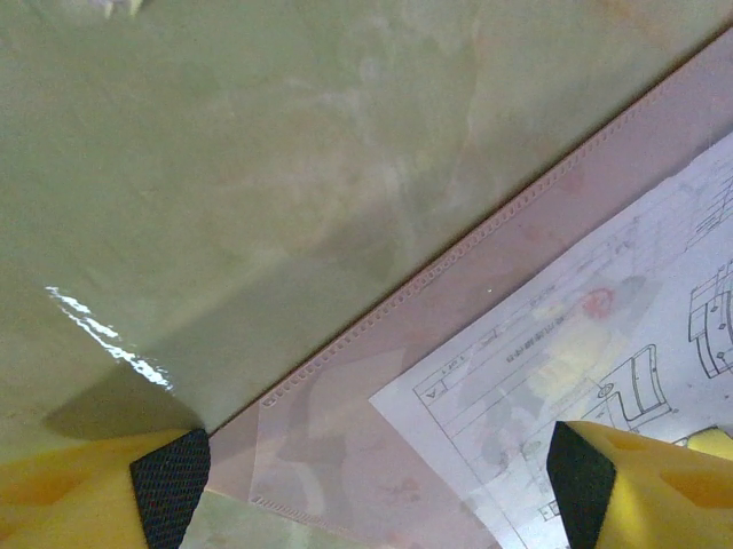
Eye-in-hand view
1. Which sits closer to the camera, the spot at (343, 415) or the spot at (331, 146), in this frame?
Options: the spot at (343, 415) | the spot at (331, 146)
the spot at (331, 146)
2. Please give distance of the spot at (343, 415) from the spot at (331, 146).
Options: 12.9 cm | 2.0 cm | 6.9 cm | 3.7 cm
6.9 cm
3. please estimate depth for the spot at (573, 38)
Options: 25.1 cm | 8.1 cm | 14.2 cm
8.1 cm
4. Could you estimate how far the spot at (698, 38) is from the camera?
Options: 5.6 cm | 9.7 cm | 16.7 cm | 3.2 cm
9.7 cm
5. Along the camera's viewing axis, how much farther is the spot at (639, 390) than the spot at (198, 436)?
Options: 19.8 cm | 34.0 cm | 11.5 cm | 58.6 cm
11.5 cm
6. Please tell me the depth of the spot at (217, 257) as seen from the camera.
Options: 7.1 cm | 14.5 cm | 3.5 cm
7.1 cm
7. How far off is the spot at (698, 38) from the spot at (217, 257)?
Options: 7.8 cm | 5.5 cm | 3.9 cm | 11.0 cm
11.0 cm
